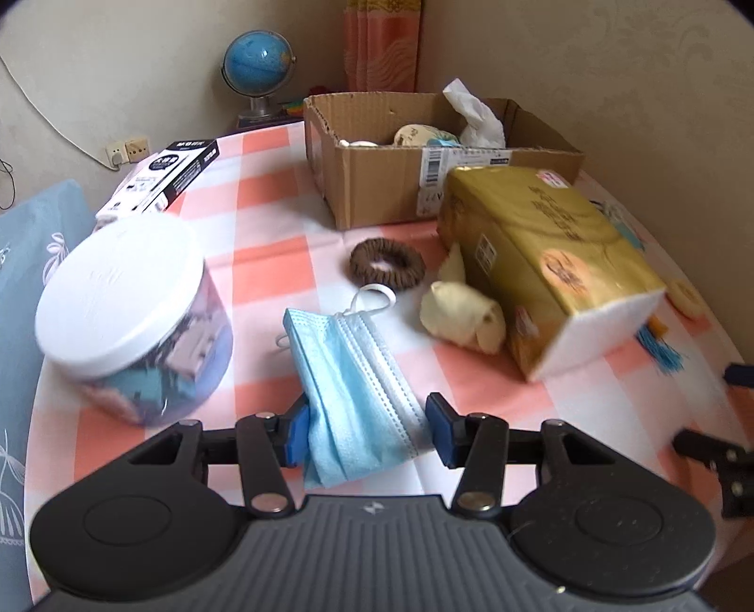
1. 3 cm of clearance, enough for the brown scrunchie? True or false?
False
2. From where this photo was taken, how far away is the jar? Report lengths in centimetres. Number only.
11.5
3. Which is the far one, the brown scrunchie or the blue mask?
brown scrunchie
